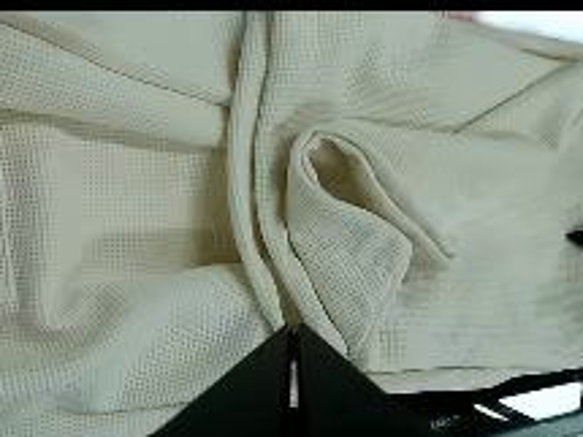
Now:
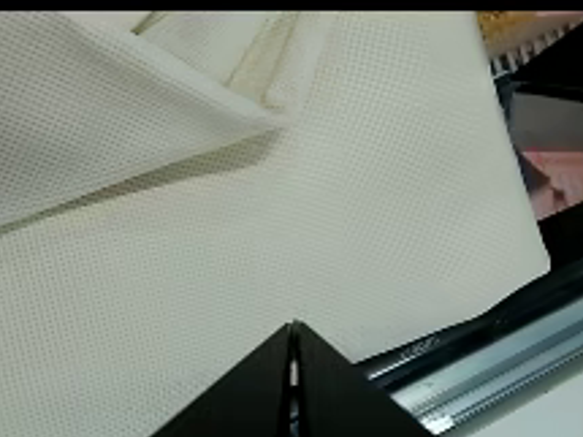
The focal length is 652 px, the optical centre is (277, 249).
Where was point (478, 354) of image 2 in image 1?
out of view
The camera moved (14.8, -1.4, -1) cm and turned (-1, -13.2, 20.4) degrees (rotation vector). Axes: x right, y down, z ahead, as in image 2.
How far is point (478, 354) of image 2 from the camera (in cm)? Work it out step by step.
Same point in image 1: out of view, so can't triangulate
Depth ≈ 41.1 cm
